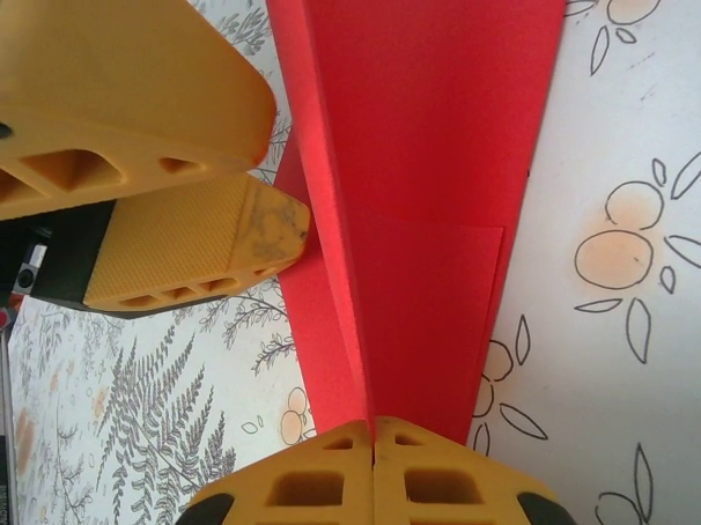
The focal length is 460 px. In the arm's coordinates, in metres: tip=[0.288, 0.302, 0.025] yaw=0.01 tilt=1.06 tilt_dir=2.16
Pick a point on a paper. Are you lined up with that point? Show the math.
Paper: at (427, 174)
Spot straight below the gripper: (410, 442)
Offset right in the image ≈ 0.016 m
Offset up in the image ≈ 0.059 m
Image right, in the arm's axes = (cos(yaw), sin(yaw)) = (cos(0.01), sin(0.01)) = (1.000, 0.010)
Image up, in the arm's axes = (-sin(yaw), cos(yaw)) = (-0.010, 1.000)
Move = offset right × image right + offset up × image up = 0.016 × (1.000, 0.010) + 0.059 × (-0.010, 1.000) = (0.015, 0.059) m
New position = tip + move = (0.288, 0.302) + (0.015, 0.059) = (0.303, 0.361) m
Length of the move = √(0.015² + 0.059²) = 0.061 m
Lined up (within 0.02 m)? 0.061 ≥ 0.02, so no
